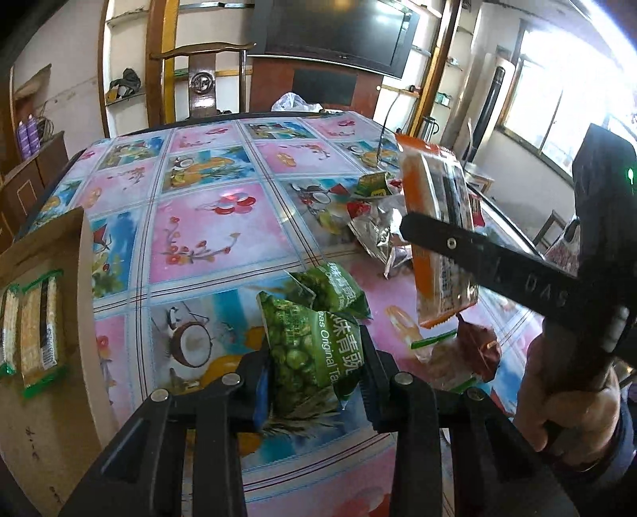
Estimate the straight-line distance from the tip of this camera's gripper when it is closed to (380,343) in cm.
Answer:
6.1

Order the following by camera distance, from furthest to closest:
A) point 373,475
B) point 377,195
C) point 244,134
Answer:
point 244,134, point 377,195, point 373,475

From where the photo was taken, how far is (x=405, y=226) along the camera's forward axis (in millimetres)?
139

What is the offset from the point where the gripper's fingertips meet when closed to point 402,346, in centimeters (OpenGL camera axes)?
(6.3, -2.4, -3.6)

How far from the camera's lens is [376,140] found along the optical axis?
45.6 centimetres

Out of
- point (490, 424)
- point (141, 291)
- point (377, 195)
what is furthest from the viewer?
point (377, 195)

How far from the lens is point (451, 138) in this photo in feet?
7.394

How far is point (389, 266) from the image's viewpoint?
0.198 m

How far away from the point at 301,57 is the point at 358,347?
167.3 centimetres

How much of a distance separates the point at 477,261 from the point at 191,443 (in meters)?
0.174

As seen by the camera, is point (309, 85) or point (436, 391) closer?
point (436, 391)

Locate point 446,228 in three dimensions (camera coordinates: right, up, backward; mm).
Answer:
(69, 21, -117)

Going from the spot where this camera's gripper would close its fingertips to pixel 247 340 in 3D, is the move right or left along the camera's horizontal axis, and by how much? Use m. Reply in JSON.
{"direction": "left", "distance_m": 0.046}

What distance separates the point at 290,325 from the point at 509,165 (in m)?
3.216

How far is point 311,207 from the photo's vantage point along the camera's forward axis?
26.4cm

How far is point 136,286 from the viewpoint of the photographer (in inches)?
6.30

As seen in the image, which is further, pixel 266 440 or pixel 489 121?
pixel 489 121

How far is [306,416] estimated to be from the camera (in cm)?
12.5

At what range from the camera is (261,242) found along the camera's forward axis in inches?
8.47

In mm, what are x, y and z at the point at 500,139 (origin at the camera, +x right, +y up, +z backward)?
(2173, 1526, -1997)

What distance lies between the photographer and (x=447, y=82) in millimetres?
1693

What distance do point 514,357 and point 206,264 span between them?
29.9 centimetres

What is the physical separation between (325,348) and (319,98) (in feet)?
6.098

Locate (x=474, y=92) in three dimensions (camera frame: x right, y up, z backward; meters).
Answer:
(1.776, 1.975, -1.790)

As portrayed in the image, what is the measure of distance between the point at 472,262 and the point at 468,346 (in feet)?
0.268

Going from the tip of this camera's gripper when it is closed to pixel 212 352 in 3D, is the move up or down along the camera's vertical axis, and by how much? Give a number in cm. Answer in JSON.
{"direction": "down", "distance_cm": 2.1}
